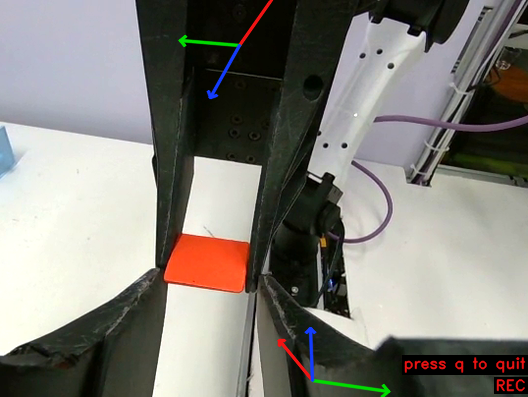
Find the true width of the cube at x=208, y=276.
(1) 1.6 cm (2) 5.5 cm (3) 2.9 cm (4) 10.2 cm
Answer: (3) 2.9 cm
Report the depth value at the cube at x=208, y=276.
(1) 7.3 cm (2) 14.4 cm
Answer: (2) 14.4 cm
